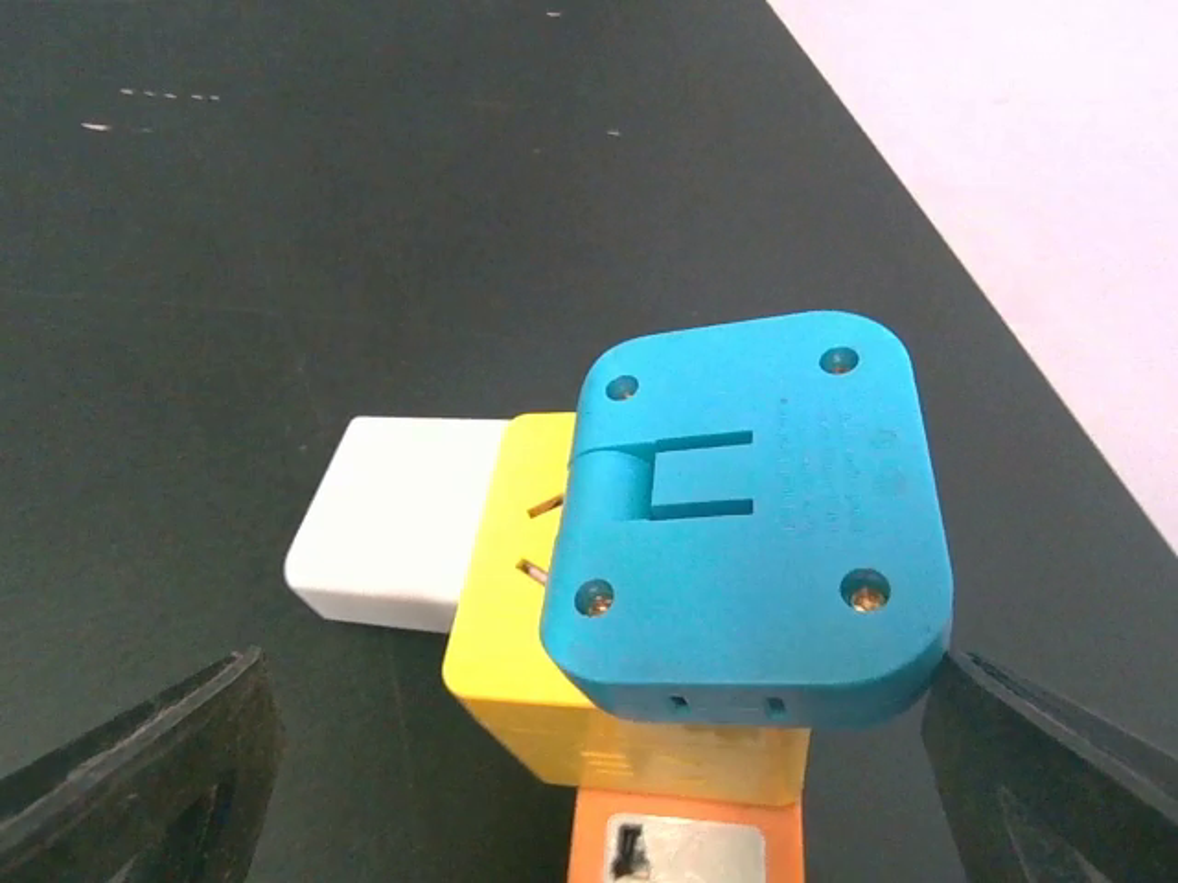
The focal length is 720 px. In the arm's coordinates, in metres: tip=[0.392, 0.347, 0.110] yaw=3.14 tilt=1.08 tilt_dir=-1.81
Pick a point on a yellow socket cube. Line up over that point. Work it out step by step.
Yellow socket cube: at (497, 670)
Where the gripper would land: (601, 695)
Gap right in the image ~ -0.007 m
Gap up in the image ~ 0.009 m
Image right, in the arm's axes = (cos(yaw), sin(yaw)) = (cos(3.14), sin(3.14)) = (-1.000, 0.002)
Image up, in the arm's axes = (-sin(yaw), cos(yaw)) = (-0.002, -1.000)
Move = gap right * image right + gap up * image up = -0.007 * (-1.000, 0.002) + 0.009 * (-0.002, -1.000) = (0.007, -0.009) m
Goal = tip + move = (0.392, 0.347) + (0.007, -0.009) = (0.399, 0.338) m
Distance to move = sqrt(0.007**2 + (-0.009)**2) = 0.011 m
Lined up already (within 0.02 m)? 0.011 < 0.02, so yes
